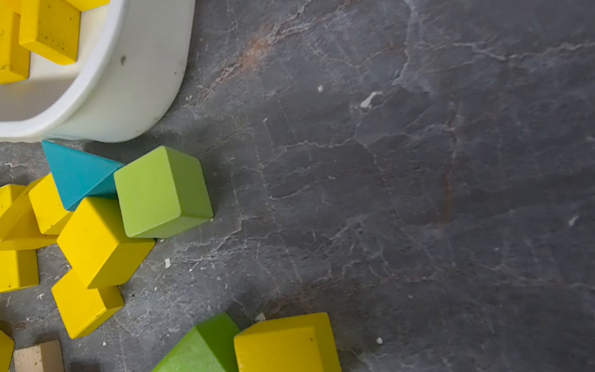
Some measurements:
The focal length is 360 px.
1. What's the range from the camera to pixel (130, 72), in centimeters?
It's 13.2 centimetres away.
2. What's the range from the camera to pixel (230, 145), in centimeters?
It's 17.1 centimetres away.
3. What's the range from the camera to pixel (497, 102), in centimeters?
It's 14.9 centimetres away.
4. What's the range from the camera to pixel (378, 141), in centimeters?
It's 15.6 centimetres away.
5. What's the range from the camera to pixel (173, 136), in centimeters?
It's 17.9 centimetres away.
6. What's the range from the camera to pixel (377, 145), in centimeters?
It's 15.6 centimetres away.
7. How far is pixel (490, 217) from where the picture was taken, in centimeters?
Depth: 14.5 centimetres.
